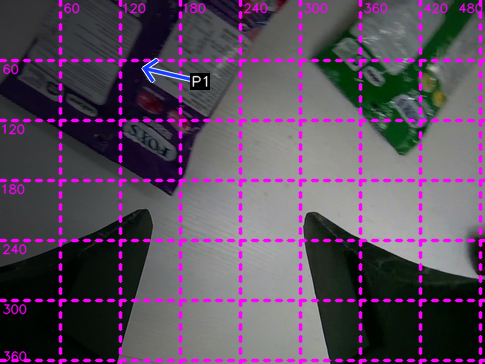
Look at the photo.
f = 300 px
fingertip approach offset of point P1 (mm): 104
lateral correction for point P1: left
